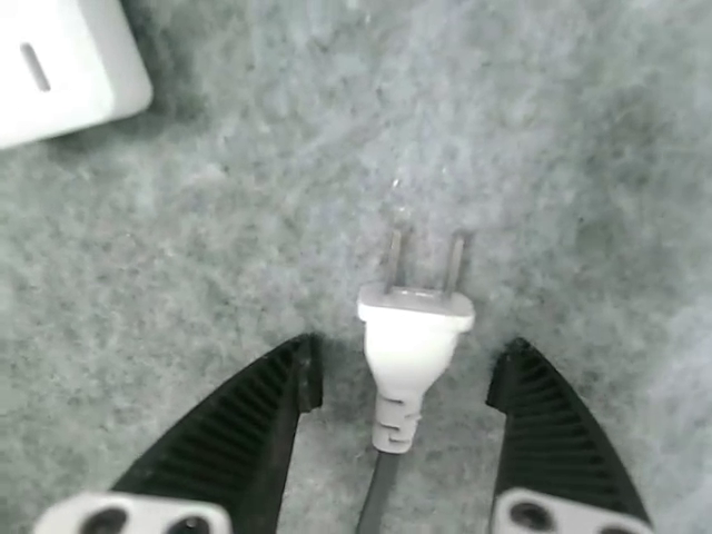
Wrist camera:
- Camera distance of the outlet block @ (55, 62)?
- Approx. 0.095 meters.
- How far back from the lens is the two-prong plug @ (412, 335)?
- Approx. 0.123 meters.
- The surface at (539, 250) or the surface at (391, 503): which one is farther away from the camera?
- The surface at (391, 503).
- Estimate the distance from the camera to the surface at (87, 280).
- Approx. 0.124 meters.
- In terms of distance to the camera, which is greater: the surface at (231, 218) or the surface at (253, 465)?
- The surface at (231, 218).
